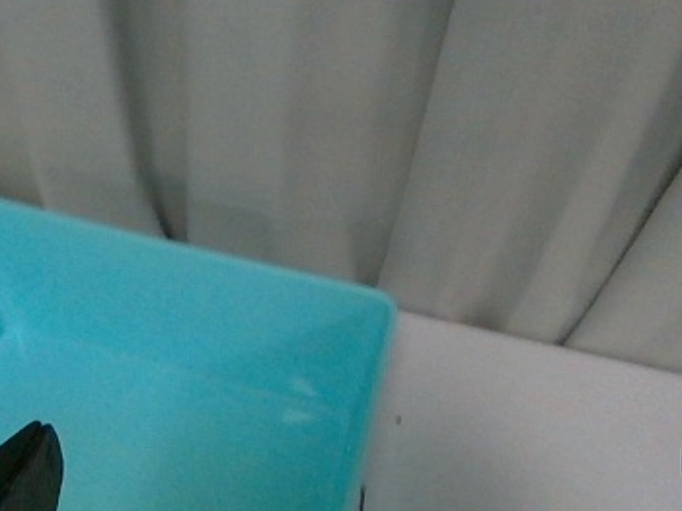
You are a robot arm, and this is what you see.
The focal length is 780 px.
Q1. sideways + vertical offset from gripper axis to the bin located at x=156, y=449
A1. Left by 0.084 m, then down by 0.238 m

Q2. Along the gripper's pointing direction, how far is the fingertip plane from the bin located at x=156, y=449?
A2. 0.248 m

